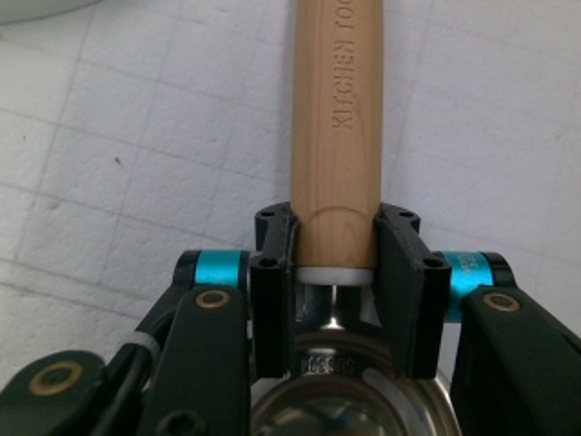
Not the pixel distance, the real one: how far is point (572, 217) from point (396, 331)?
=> About 7.6 cm.
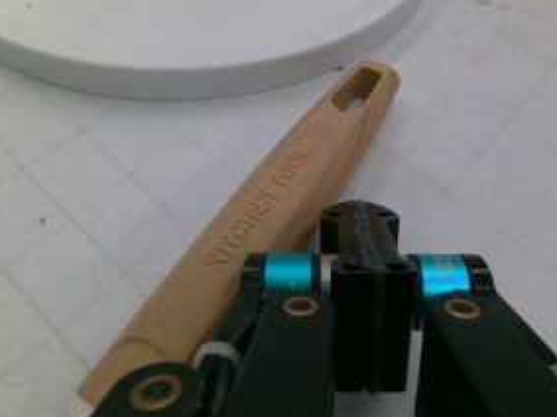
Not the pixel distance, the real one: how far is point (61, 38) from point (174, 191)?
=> About 6.2 cm.
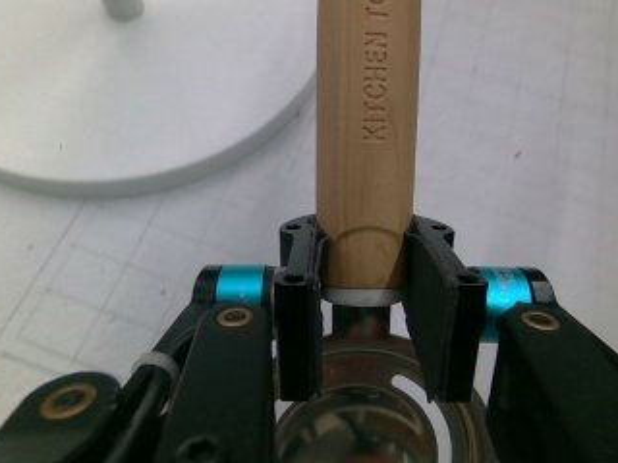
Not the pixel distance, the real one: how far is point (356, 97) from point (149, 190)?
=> About 12.5 cm.
